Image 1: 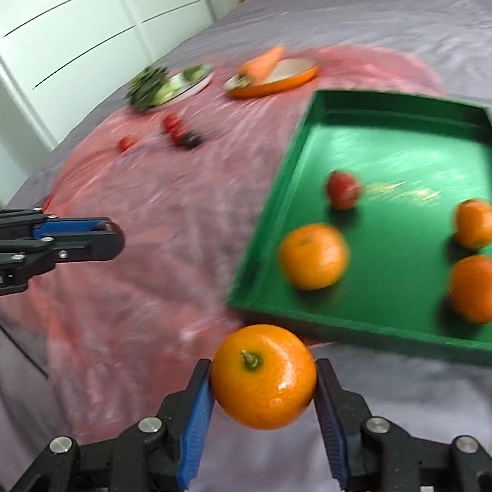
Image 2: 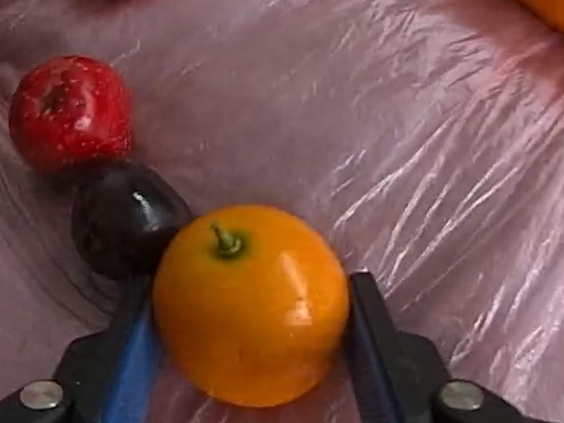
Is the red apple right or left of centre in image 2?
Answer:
left
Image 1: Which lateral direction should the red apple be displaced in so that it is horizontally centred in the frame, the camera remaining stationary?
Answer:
left
